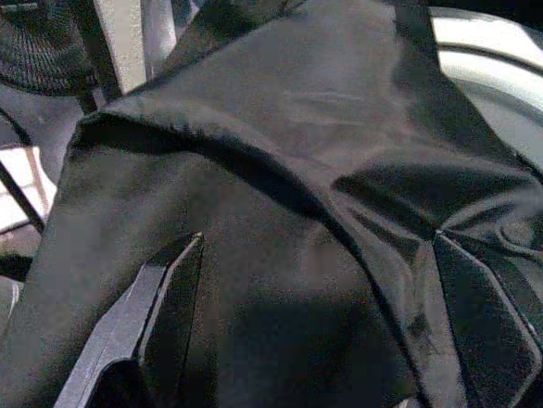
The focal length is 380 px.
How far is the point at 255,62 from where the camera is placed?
5.16 inches

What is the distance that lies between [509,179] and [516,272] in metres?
0.04

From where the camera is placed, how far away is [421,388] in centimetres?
9.4

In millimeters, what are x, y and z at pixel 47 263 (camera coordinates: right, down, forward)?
(-61, 16, 104)

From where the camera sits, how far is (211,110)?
0.385 feet

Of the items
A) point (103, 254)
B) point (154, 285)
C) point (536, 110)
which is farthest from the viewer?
point (536, 110)

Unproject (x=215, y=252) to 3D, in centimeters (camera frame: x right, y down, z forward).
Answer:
(-1.7, 1.4, 11.2)

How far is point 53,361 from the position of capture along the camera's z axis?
9.1 cm

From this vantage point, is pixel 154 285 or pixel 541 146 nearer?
pixel 154 285

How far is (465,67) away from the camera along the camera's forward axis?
0.34 meters

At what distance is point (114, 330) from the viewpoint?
0.07 m

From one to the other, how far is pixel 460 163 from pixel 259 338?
78mm

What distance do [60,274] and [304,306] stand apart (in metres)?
0.07

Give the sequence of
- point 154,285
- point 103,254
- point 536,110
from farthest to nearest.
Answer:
point 536,110, point 103,254, point 154,285

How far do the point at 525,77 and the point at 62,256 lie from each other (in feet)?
1.32

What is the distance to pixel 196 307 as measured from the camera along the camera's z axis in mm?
104

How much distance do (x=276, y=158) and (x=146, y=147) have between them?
0.04m

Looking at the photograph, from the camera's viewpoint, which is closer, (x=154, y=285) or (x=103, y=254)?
(x=154, y=285)

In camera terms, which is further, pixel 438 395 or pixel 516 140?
pixel 516 140

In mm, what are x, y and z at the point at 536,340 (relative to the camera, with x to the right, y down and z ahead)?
(48, 25, 67)

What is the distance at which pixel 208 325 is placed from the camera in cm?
10.1

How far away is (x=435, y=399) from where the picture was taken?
9.1 centimetres

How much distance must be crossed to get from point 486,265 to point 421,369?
3.2 centimetres
